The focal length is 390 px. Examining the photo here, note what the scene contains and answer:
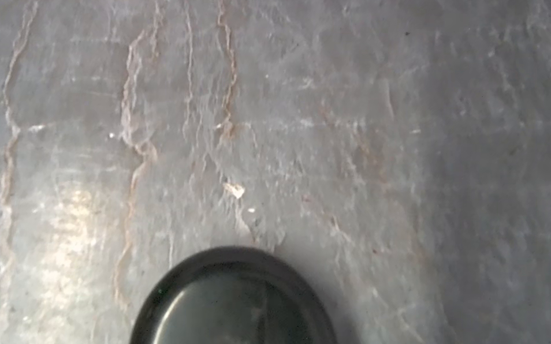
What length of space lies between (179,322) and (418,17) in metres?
0.113

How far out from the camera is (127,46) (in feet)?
0.401

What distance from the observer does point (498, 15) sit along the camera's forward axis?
0.438 ft

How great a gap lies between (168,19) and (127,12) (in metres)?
0.014

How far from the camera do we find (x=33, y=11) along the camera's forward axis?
0.123 meters

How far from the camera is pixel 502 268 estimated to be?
0.372 feet

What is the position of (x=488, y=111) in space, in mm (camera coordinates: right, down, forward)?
(63, -17, 125)

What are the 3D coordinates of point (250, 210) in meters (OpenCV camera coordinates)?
(-0.008, 0.010, 0.112)

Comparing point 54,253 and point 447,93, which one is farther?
point 447,93

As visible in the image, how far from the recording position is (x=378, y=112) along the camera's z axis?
0.401 ft

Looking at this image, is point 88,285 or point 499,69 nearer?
point 88,285

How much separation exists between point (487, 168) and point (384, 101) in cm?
3.4

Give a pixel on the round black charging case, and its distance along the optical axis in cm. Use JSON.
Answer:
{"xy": [232, 338], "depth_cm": 8.4}

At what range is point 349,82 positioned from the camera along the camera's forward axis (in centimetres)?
12.4

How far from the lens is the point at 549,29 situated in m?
0.133

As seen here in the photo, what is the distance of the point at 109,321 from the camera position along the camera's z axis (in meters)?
0.102
